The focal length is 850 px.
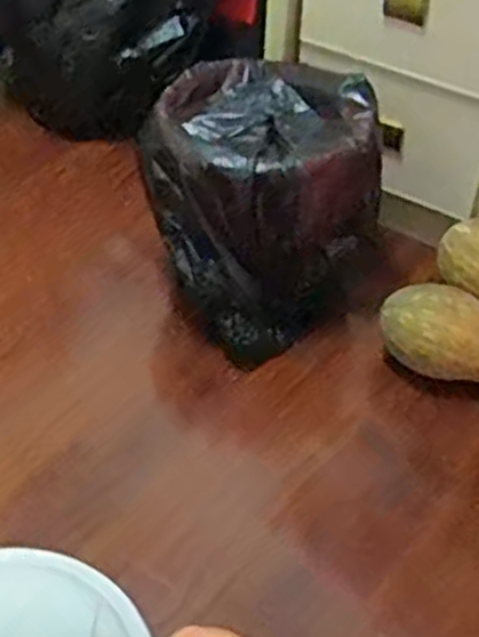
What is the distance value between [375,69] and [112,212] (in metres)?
0.775

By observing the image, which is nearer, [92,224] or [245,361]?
[245,361]

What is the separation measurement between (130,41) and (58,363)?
913 millimetres

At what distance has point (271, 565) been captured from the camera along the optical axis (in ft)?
7.734

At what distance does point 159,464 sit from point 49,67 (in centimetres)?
109.0

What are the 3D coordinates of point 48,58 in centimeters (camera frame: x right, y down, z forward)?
(-36.6, -49.3, 167.5)

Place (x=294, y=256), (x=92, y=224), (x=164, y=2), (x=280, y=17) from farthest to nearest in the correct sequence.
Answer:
1. (x=92, y=224)
2. (x=164, y=2)
3. (x=280, y=17)
4. (x=294, y=256)

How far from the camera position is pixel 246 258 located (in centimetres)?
126.5

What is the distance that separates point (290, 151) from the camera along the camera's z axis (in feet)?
4.115

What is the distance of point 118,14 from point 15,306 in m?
0.835

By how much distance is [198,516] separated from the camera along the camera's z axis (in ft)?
7.765

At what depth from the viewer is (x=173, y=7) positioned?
161.9 cm

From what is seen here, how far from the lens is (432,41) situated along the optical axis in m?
1.343

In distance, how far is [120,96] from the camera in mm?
1696

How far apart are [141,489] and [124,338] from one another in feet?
1.491

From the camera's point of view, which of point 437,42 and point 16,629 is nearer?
point 16,629

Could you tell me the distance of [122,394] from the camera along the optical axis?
226.1 centimetres

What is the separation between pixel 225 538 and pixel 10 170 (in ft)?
3.804

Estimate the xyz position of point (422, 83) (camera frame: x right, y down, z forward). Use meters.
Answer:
(0.289, -0.368, 1.400)

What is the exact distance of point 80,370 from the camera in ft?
7.374

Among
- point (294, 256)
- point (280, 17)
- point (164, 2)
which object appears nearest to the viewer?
point (294, 256)

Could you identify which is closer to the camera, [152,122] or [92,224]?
[152,122]

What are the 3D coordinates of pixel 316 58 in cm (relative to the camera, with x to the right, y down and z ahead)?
(12.5, -42.4, 145.4)
